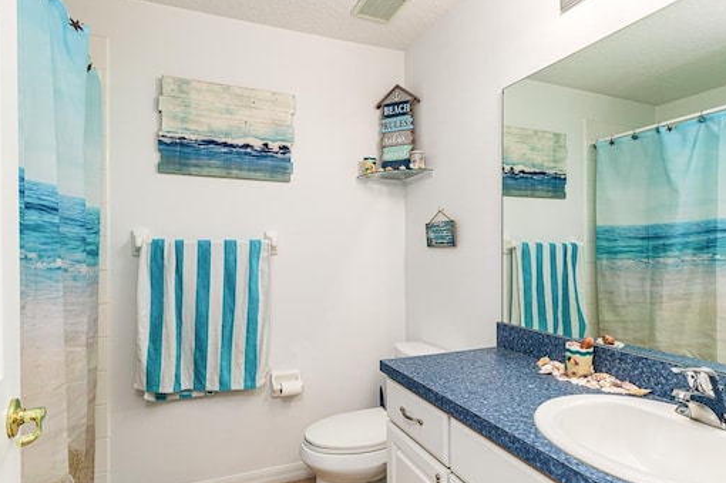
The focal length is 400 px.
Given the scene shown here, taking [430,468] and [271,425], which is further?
[271,425]

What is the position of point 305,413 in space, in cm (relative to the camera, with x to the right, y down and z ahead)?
(-32, 94, 215)

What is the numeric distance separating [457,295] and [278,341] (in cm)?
96

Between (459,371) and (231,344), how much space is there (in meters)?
1.16

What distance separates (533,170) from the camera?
1599 millimetres

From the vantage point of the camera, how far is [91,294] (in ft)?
5.41

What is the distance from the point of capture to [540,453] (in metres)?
0.80

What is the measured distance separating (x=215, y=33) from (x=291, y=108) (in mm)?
510

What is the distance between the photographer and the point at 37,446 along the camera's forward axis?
3.46 feet

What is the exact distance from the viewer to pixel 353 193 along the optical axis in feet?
7.55

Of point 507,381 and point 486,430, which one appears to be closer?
point 486,430

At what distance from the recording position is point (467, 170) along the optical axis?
6.29 ft

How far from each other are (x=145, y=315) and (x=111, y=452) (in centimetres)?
66

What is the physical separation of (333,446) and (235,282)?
89 centimetres

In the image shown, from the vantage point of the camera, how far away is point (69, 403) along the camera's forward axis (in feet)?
4.46

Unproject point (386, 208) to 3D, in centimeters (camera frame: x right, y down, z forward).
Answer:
(13, -19, 238)

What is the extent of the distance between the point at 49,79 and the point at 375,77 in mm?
1654

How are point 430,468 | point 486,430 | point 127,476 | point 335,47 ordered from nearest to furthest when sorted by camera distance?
1. point 486,430
2. point 430,468
3. point 127,476
4. point 335,47

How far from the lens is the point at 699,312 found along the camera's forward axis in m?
1.10

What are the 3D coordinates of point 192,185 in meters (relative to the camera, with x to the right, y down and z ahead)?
(-0.84, -0.27, 1.96)

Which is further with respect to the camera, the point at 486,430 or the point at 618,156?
the point at 618,156

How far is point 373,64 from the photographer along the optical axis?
2376 mm

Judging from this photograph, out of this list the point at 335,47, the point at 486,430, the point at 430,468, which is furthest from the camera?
the point at 335,47
